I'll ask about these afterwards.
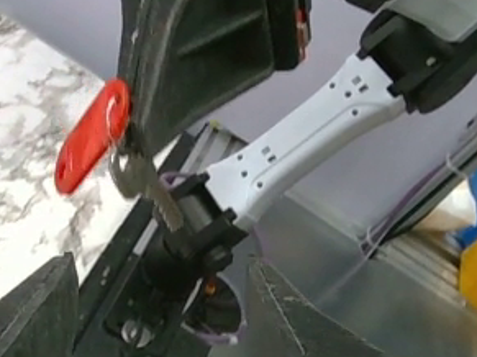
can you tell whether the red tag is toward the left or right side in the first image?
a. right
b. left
b.
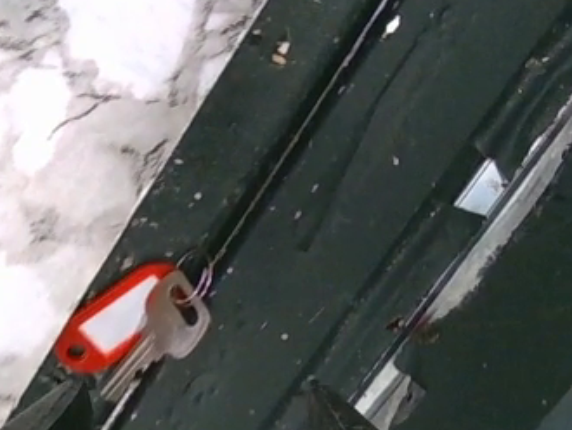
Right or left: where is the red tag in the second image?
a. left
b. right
a.
